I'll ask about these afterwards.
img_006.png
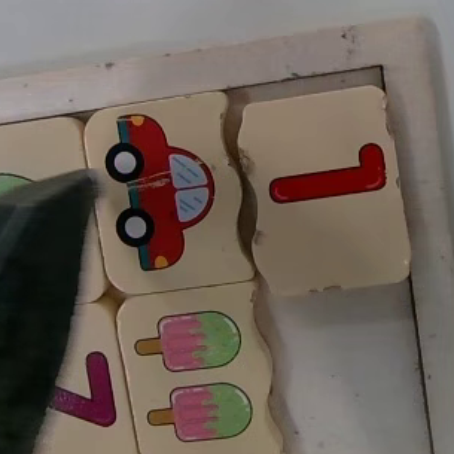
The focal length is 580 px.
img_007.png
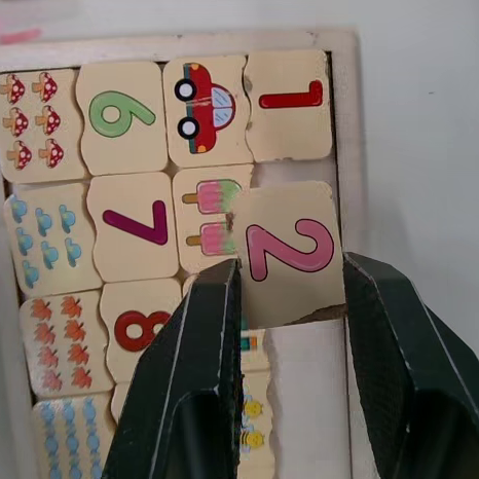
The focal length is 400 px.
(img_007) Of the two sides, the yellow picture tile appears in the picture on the left.
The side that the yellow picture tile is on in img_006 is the right.
